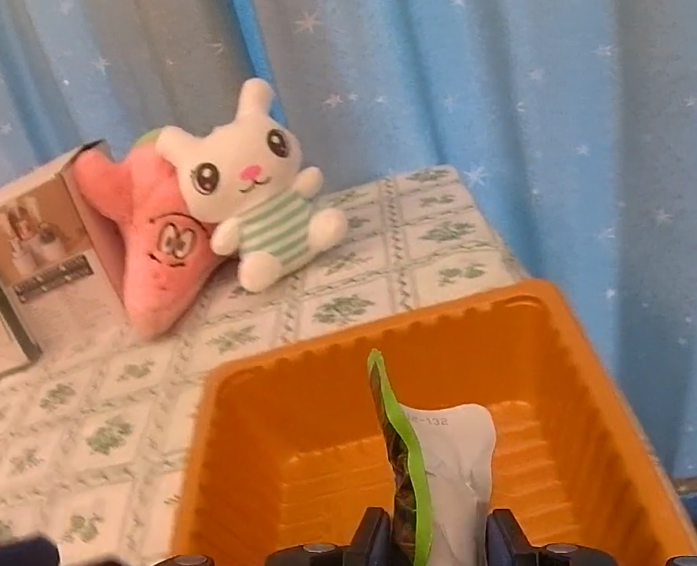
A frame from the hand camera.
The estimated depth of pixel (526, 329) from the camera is 0.322 metres.
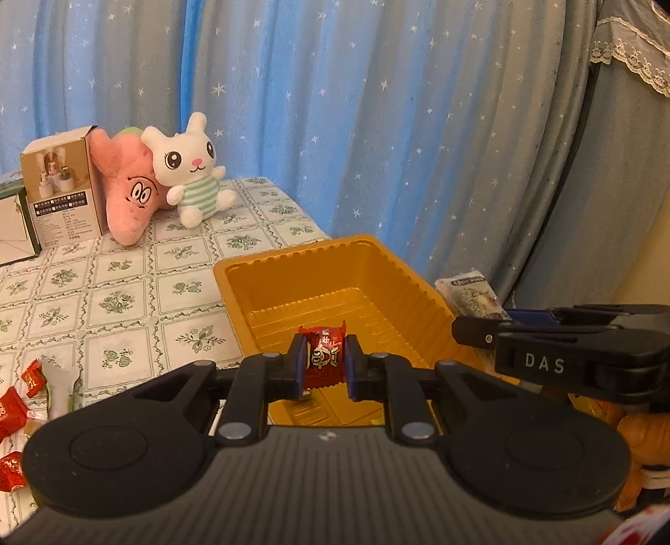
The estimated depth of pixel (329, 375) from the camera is 0.135 metres.
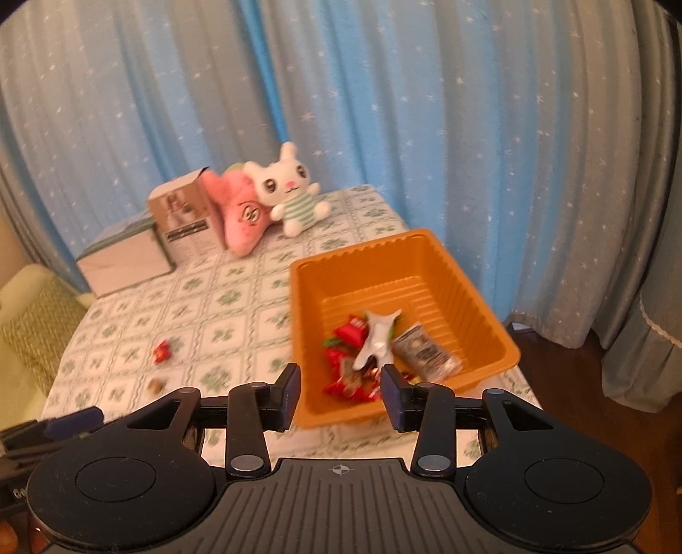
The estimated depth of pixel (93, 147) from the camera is 0.777 metres.
